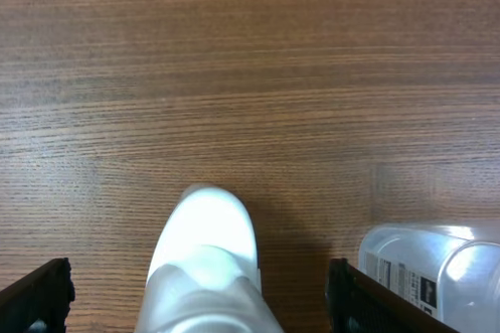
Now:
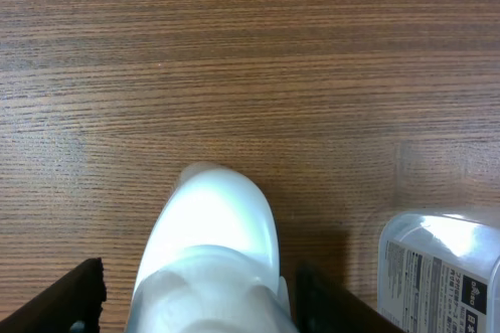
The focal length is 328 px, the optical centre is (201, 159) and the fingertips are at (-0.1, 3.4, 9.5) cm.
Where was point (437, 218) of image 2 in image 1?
[404, 230]
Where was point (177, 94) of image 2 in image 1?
[178, 124]
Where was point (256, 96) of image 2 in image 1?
[247, 125]
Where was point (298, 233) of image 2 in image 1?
[286, 246]
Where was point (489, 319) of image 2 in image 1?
[439, 312]
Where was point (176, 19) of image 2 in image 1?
[178, 61]
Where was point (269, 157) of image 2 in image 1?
[259, 178]
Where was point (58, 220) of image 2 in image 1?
[75, 235]
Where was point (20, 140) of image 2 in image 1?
[44, 164]
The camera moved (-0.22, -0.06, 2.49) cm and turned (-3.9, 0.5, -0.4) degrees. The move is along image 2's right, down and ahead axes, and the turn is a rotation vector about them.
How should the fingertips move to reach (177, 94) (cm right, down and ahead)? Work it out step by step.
Match in image 1: (178, 124)
Lens distortion: small
Without the rotation = (178, 124) rotated by (3.9, -0.5, 0.4) degrees = (175, 101)
Shift in y = 101 − 94 = 7 px, too small to triangulate
Depth by eye ≈ 16.5 cm
Right of the camera = (x − centre x) × depth ÷ focal length = (177 − 201) × 16.5 ÷ 328 = -1.2 cm
Down from the camera = (y − centre y) × depth ÷ focal length = (94 − 159) × 16.5 ÷ 328 = -3.3 cm
Offset = (right, down, depth) − fingertips = (-1.2, -3.3, 16.5) − (-0.1, 3.4, 9.5) = (-1.1, -6.7, 7.0) cm
Is that point where the fingertips would close? no
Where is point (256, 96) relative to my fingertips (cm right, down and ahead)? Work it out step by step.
Match in image 1: (247, 125)
Lens distortion: small
Without the rotation = (247, 125) rotated by (3.9, -0.5, 0.4) degrees = (245, 103)
Shift in x = 245 − 256 = -11 px
Pixels from centre = 245 − 201 = 44 px
Depth = (focal length × move right − pixels from centre × move ahead) ÷ shift = (328 × (-0.22) − 44 × 2.49) ÷ (-11) = (-72.16 − 109.56) ÷ (-11) = -181.72 ÷ (-11) = 16.5 cm
Right of the camera = (x − centre x) × depth ÷ focal length = (256 − 201) × 16.5 ÷ 328 = 2.8 cm
Down from the camera = (y − centre y) × depth ÷ focal length = (96 − 159) × 16.5 ÷ 328 = -3.2 cm
Offset = (right, down, depth) − fingertips = (2.8, -3.2, 16.5) − (-0.1, 3.4, 9.5) = (2.9, -6.6, 7.0) cm
Is that point where the fingertips would close? no
